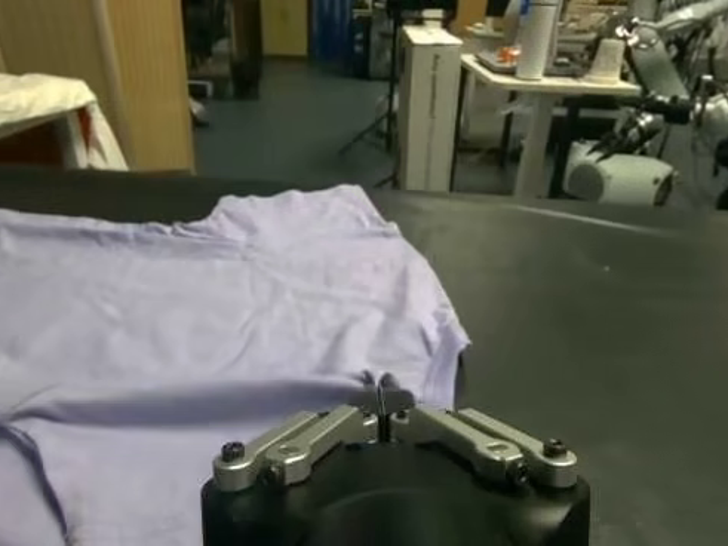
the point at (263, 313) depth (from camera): 331 mm
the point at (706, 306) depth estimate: 363 mm
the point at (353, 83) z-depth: 5476 mm
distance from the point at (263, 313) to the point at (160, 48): 2327 mm
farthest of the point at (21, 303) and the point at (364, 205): The point at (364, 205)
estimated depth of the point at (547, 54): 1181 mm
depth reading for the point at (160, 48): 2215 mm
